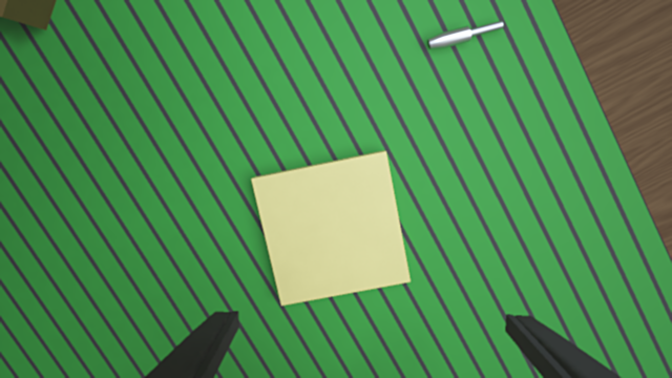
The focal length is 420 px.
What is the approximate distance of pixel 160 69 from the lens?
0.232 meters

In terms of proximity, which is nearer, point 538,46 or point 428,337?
point 538,46

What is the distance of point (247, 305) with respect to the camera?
0.829ft

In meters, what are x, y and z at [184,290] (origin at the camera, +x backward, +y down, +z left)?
(-0.252, 0.060, 0.091)

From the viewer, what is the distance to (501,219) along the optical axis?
241mm

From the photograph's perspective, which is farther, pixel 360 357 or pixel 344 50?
pixel 360 357

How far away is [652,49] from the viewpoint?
1.093m

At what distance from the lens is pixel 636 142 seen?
44.54 inches

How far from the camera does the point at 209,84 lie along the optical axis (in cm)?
23.3

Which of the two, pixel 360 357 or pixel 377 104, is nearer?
pixel 377 104

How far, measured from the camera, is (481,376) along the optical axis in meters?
0.256

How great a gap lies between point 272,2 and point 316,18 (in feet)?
0.081

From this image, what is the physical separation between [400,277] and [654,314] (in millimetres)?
152

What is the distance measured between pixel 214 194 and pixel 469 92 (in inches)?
6.04

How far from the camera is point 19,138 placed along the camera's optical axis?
9.45 inches

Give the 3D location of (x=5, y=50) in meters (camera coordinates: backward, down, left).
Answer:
(-0.233, -0.076, 0.182)

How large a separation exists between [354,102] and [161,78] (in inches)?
4.22
